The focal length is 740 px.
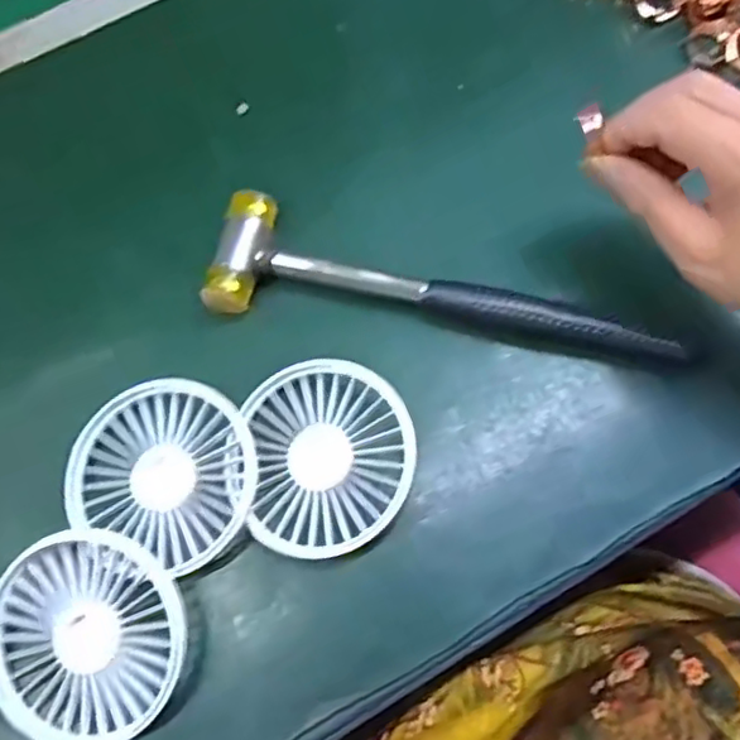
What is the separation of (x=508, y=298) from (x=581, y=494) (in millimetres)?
100

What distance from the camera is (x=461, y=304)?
36.6 centimetres

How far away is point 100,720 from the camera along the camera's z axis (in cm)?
31.6

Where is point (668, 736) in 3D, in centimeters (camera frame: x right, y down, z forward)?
(9.6, 11.7, 23.8)

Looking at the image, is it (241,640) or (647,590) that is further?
(647,590)

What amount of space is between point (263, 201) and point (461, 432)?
0.505ft

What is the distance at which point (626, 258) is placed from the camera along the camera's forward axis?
38.0cm

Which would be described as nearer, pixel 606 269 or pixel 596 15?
pixel 606 269

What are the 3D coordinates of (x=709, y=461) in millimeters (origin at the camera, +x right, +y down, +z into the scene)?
(166, 45, 362)

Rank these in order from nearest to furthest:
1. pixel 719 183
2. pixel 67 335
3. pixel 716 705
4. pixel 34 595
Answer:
pixel 716 705
pixel 719 183
pixel 34 595
pixel 67 335

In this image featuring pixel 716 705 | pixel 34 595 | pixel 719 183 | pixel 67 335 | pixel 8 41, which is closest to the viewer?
pixel 716 705

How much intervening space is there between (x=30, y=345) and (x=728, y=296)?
1.092 feet

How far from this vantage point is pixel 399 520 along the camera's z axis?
356 millimetres

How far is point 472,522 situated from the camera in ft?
1.163

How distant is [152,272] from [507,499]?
0.715 feet

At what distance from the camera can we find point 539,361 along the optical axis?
372 millimetres

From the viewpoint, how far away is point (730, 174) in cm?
29.0

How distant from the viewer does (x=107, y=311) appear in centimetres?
39.1

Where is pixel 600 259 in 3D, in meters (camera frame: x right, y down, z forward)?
(0.120, -0.058, 0.387)

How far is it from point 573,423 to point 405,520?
0.308 ft

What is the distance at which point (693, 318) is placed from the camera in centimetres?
37.2

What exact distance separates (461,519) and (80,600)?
0.175m

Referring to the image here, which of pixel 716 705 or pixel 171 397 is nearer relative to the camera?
pixel 716 705
